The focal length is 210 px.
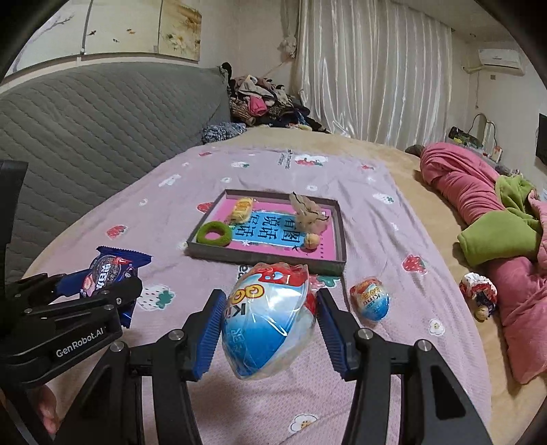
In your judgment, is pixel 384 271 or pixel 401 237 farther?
pixel 401 237

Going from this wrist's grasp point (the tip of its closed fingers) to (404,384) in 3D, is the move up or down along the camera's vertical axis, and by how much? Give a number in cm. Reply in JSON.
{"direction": "down", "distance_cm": 2.0}

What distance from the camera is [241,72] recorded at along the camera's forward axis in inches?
81.11

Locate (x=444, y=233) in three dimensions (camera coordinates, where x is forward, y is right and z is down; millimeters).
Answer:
(483, 528, -19)

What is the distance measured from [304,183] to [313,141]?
0.734 metres

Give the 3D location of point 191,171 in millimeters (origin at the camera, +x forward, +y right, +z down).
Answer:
(712, -298, -251)

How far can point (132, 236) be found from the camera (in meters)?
0.419

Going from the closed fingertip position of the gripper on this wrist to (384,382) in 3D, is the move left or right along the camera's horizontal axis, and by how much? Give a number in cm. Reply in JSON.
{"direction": "right", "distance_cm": 3.4}

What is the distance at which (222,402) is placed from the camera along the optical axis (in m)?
0.181

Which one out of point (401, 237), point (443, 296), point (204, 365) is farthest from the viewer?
point (401, 237)

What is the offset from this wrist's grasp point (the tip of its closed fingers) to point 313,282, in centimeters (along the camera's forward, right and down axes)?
(22.4, 7.1, 3.8)

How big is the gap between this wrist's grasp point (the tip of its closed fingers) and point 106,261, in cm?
15.7

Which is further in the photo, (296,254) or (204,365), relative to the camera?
(296,254)

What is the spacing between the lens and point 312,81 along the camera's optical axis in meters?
1.969

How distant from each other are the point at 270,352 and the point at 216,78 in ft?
6.267

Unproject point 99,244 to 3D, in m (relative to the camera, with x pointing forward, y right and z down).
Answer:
(0.383, -0.417, 0.013)

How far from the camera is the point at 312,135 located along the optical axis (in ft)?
4.520

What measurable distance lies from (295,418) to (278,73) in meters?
2.956

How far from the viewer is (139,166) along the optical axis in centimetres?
75.4

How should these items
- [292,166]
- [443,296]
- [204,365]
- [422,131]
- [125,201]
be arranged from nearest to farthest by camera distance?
[204,365] < [443,296] < [125,201] < [292,166] < [422,131]

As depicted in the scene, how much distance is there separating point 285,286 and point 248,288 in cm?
1.8

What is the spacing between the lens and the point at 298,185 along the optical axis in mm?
627

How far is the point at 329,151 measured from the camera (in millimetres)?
1025

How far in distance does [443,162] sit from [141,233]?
1.106 m

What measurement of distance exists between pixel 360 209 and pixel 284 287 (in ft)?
1.673

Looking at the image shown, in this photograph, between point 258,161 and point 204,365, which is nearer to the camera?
point 204,365

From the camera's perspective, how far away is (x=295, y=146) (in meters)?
1.076
